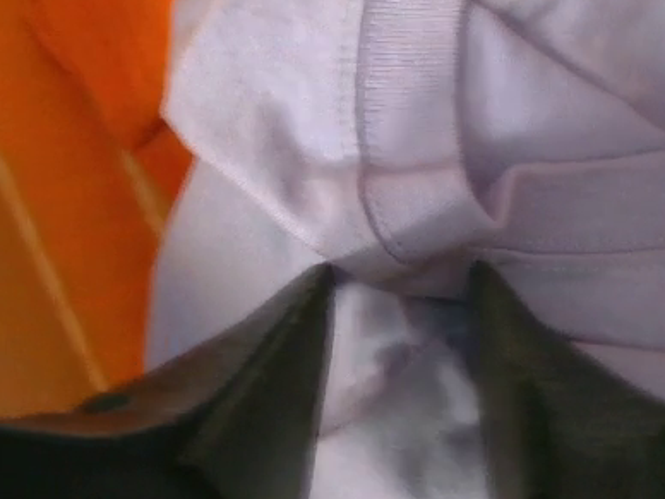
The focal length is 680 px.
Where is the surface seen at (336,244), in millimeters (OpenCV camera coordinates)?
(1, -1, 131)

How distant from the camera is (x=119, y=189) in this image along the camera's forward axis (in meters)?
0.21

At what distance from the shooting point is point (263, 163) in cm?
13.7

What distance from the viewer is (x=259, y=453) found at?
0.301 ft

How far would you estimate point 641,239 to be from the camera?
4.80 inches

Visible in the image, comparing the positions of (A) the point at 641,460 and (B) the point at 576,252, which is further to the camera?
(B) the point at 576,252

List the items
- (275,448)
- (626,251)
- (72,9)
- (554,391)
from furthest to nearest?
(72,9) > (626,251) > (275,448) > (554,391)

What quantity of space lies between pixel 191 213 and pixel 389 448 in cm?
7.2

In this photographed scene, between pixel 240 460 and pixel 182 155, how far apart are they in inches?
5.05

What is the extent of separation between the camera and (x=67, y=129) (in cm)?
20.7

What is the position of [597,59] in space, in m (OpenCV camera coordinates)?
(0.051, -0.037, 0.122)

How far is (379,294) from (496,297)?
27mm

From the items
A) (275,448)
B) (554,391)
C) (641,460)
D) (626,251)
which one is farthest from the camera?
(626,251)

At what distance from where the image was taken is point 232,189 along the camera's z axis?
15.6 centimetres

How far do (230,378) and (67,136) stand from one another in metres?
0.14

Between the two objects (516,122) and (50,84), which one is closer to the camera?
(516,122)

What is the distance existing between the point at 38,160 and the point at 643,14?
6.38 inches

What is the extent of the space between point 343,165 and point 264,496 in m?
0.06

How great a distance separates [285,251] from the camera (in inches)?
5.95

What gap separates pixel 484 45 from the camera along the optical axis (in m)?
0.12

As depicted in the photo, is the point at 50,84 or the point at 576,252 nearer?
the point at 576,252

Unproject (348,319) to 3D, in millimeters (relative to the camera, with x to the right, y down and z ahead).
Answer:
(4, 14, 142)

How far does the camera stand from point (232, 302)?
0.533 feet
